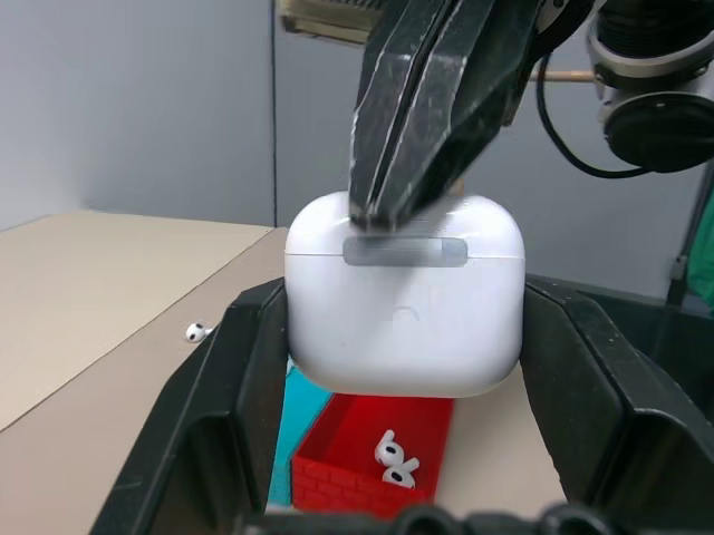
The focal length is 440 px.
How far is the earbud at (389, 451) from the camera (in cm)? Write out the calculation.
Real size ≈ 2.3 cm
Edge pixels: (389, 430), (389, 466)
Size in the image = 466 - 430 = 36 px
Distance = focal length * real size / size in the image = 440 * 2.3 / 36 = 28.1 cm
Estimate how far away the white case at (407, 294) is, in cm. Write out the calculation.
Real size ≈ 4.8 cm
Edge pixels: (286, 291), (522, 298)
Size in the image = sqrt((522 - 286)^2 + (298 - 291)^2) = 236 px
Distance = focal length * real size / size in the image = 440 * 4.8 / 236 = 8.9 cm
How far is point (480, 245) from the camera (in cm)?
8.6
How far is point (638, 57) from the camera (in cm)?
21.9
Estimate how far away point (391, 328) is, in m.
0.089
